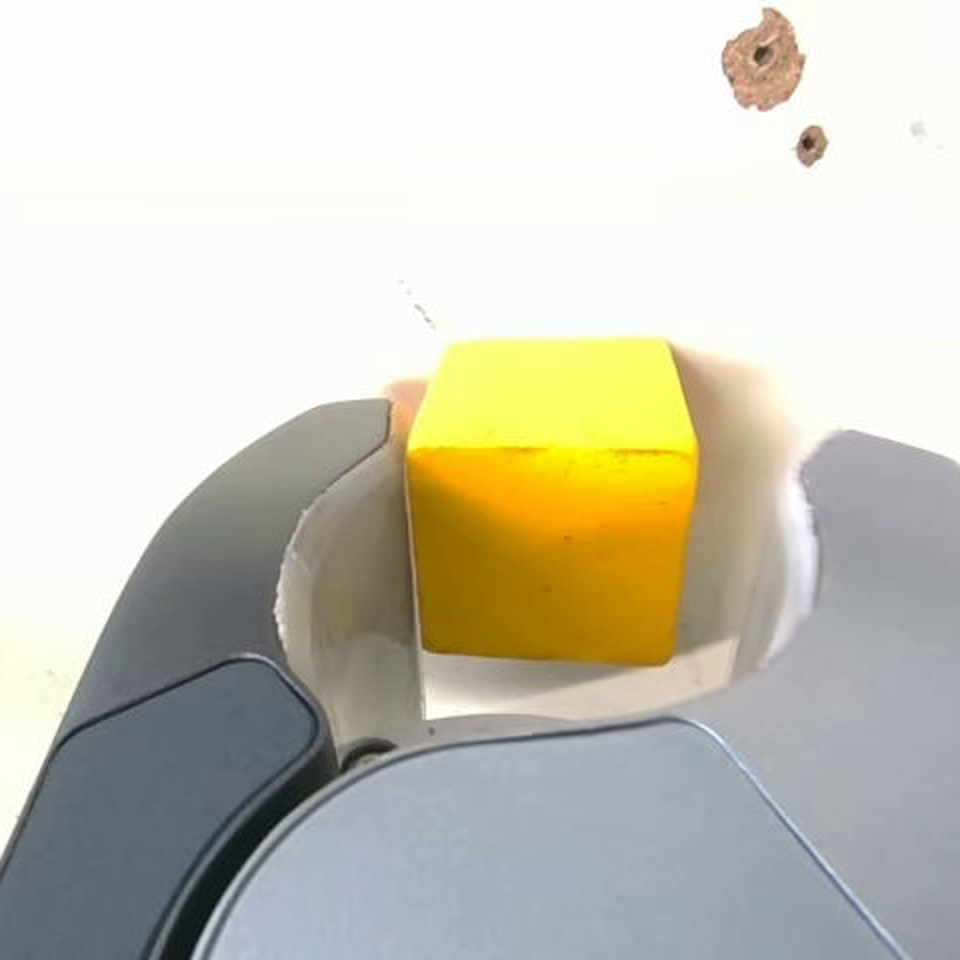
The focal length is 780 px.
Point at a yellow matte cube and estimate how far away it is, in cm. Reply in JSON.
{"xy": [553, 449], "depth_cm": 10.5}
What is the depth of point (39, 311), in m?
0.158
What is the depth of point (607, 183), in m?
0.125
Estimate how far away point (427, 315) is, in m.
0.142
